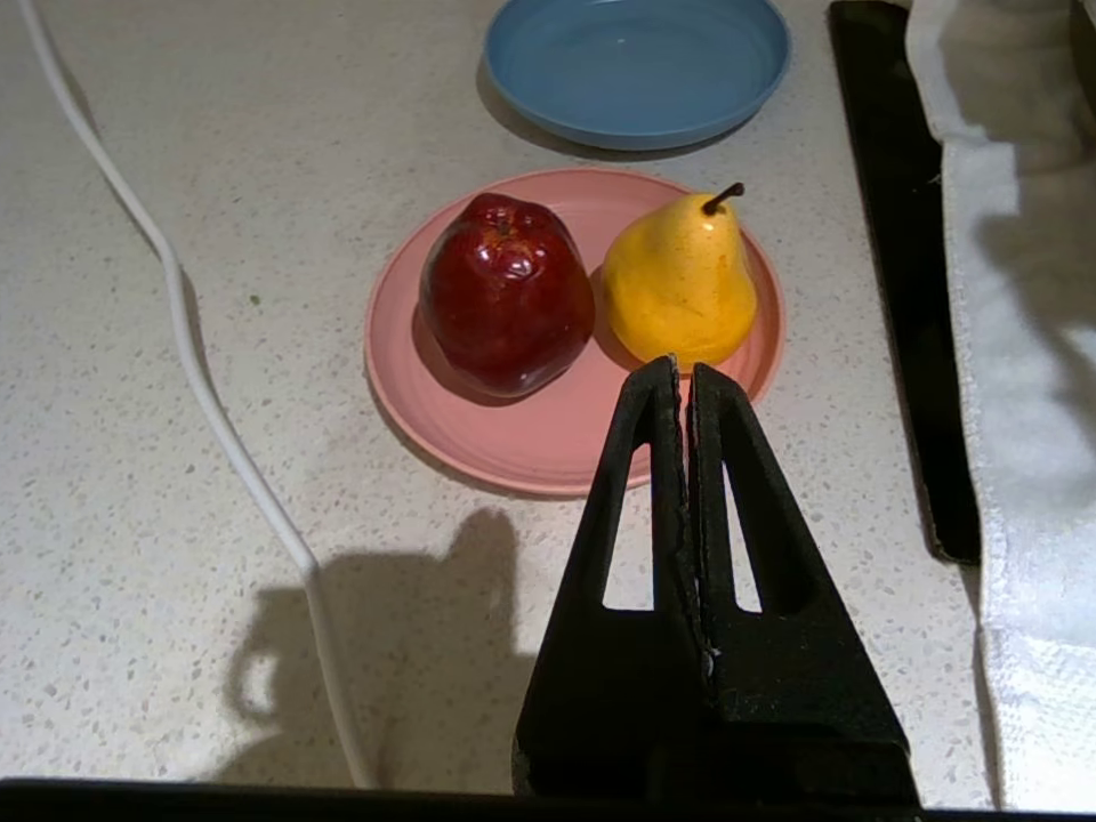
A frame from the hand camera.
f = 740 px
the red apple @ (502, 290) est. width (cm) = 7
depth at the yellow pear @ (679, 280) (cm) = 30
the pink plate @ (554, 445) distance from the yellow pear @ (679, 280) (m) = 0.09
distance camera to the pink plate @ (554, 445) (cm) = 31
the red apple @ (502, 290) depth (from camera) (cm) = 28
